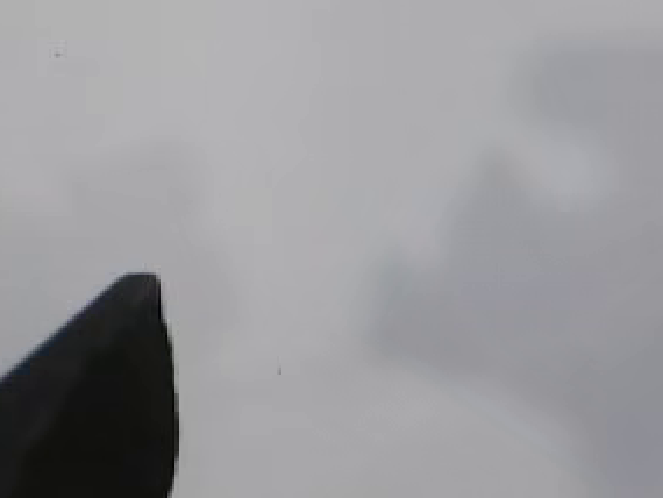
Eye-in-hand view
Q: Tell me how far into the scene the spot at (326, 429) sits, measured from the camera. Use centimetres. Leave out the unit.
A: 35.9
Q: Tell me how far into the scene the spot at (45, 438) sits, measured from the camera. Use centimetres. Leave out the unit.
A: 9.2
Q: Tell me how far into the scene the spot at (36, 203) sits, measured from the camera. Use centimetres. Leave out the unit.
A: 40.0
Q: Tell me how far into the scene the spot at (145, 333) sits, measured from the camera. Use centimetres. Leave out the unit.
A: 11.3
Q: Tell me how far into the scene the spot at (429, 150) sits, measured from the camera. Use centimetres. Leave out the unit.
A: 39.7
Q: Tell me how far into the scene the spot at (536, 466) sits, measured from the camera. Use centimetres. Leave out the unit.
A: 34.7
Q: If I'm looking through this camera, how far away is the spot at (38, 157), in centimetres? Leave out the unit.
A: 40.8
Q: Distance from the spot at (45, 438) to the spot at (38, 157), in centimetres? Leave out the unit.
A: 32.9
